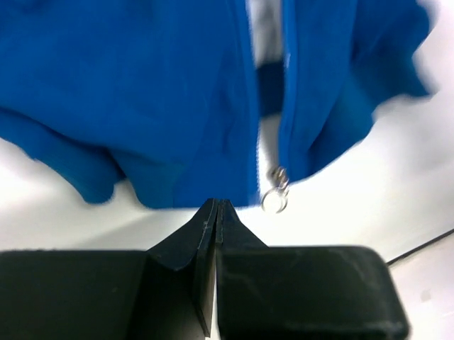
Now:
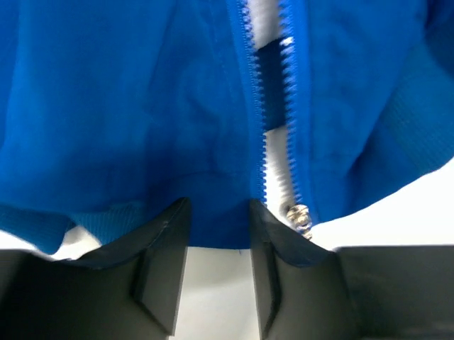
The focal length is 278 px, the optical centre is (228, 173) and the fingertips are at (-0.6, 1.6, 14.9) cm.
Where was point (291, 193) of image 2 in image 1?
[277, 159]
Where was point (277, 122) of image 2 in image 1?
[267, 112]
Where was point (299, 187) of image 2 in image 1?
[284, 154]
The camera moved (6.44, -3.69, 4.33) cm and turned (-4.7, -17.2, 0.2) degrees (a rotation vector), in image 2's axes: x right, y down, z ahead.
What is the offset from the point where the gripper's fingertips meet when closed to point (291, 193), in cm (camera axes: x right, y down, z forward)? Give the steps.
Same point in image 1: (277, 159)
Lens distortion: small
With the camera's turn undone = (277, 159) rotated by (4.7, 17.2, -0.2) degrees = (372, 133)
Disparity in x = 372 - 291 = 81 px
Pixels from centre = 372 - 228 = 144 px
Depth = (focal length * move right - pixels from centre * move ahead) / disparity = (278 * 6.44 - 144 * 4.33) / 81 = (1790.32 - 623.52) / 81 = 1166.8 / 81 = 14.4 cm
Right of the camera = (x - centre x) * depth / focal length = (291 - 228) * 14.4 / 278 = 3.3 cm
Down from the camera = (y - centre y) * depth / focal length = (193 - 173) * 14.4 / 278 = 1.0 cm
From the fingertips = (right, down, depth) - fingertips = (3.3, 1.0, 14.4) - (-0.6, 1.6, 14.9) = (3.9, -0.6, -0.5) cm
Between the fingers? maybe
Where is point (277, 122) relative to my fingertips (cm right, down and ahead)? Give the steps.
Same point in image 1: (267, 112)
Lens distortion: small
With the camera's turn undone = (267, 112) rotated by (4.7, 17.2, -0.2) degrees = (361, 80)
Disparity in x = 361 - 277 = 84 px
Pixels from centre = 361 - 228 = 133 px
Depth = (focal length * move right - pixels from centre * move ahead) / disparity = (278 * 6.44 - 133 * 4.33) / 84 = (1790.32 - 575.89) / 84 = 1214.43 / 84 = 14.5 cm
Right of the camera = (x - centre x) * depth / focal length = (277 - 228) * 14.5 / 278 = 2.6 cm
Down from the camera = (y - centre y) * depth / focal length = (122 - 173) * 14.5 / 278 = -2.7 cm
From the fingertips = (right, down, depth) - fingertips = (2.6, -2.7, 14.5) - (-0.6, 1.6, 14.9) = (3.2, -4.3, -0.4) cm
Between the fingers? no
